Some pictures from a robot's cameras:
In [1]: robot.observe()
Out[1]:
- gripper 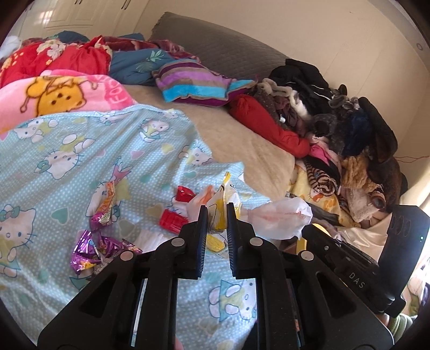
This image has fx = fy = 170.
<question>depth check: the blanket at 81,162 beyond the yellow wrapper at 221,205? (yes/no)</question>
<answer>Yes</answer>
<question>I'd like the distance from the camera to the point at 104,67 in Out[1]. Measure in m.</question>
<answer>0.417 m</answer>
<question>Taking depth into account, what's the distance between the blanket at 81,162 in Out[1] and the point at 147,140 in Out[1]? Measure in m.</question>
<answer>0.165 m</answer>
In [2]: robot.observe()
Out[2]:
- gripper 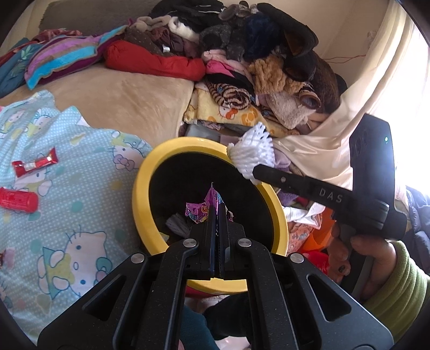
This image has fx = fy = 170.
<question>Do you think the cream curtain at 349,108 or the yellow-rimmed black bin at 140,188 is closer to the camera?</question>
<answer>The yellow-rimmed black bin</answer>
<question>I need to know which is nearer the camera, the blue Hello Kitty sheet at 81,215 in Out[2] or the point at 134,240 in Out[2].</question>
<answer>The blue Hello Kitty sheet at 81,215 in Out[2]</answer>
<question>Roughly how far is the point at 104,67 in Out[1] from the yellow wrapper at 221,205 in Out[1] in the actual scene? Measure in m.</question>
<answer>0.651 m</answer>
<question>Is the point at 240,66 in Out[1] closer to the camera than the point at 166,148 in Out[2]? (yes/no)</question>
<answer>No</answer>
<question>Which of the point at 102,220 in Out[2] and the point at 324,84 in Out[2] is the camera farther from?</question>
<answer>The point at 324,84 in Out[2]</answer>
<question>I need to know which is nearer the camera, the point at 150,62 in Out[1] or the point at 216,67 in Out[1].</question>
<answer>The point at 150,62 in Out[1]</answer>
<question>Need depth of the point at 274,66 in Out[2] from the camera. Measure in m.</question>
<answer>0.633 m</answer>
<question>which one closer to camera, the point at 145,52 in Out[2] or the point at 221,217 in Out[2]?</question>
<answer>The point at 221,217 in Out[2]</answer>
